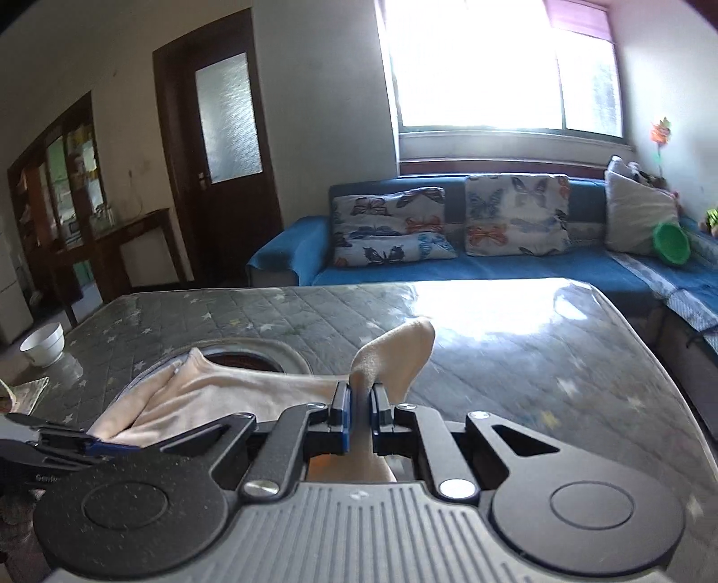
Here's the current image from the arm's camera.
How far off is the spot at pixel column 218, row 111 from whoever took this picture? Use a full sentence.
The spot at pixel column 218, row 111 is at a depth of 2063 millimetres.
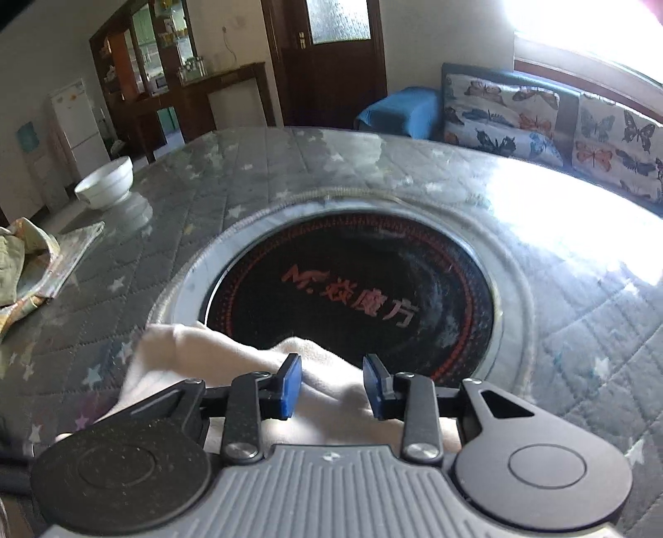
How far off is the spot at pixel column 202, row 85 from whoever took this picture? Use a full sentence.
The spot at pixel column 202, row 85 is at a depth of 1574 millimetres.
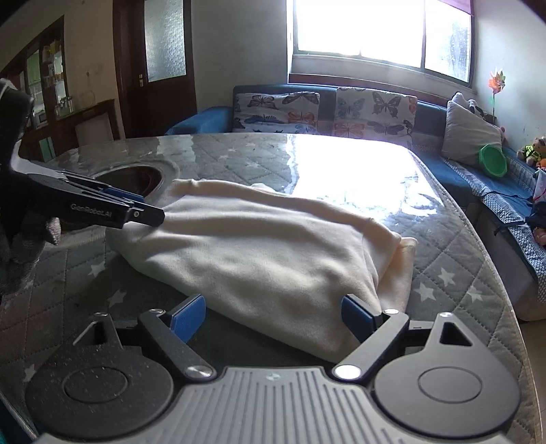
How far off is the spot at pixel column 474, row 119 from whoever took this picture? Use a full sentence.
The spot at pixel column 474, row 119 is at a depth of 1338 millimetres.
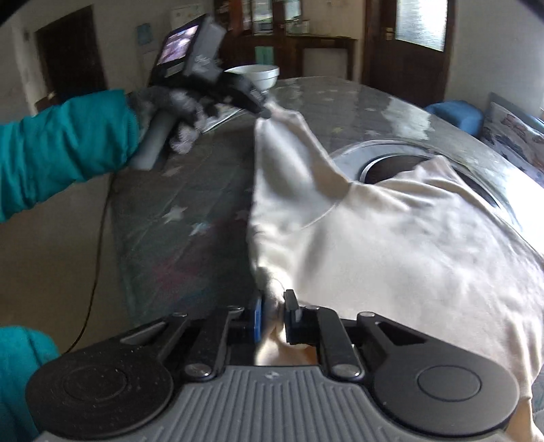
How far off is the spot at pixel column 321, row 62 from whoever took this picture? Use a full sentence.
The spot at pixel column 321, row 62 is at a depth of 2146 millimetres.
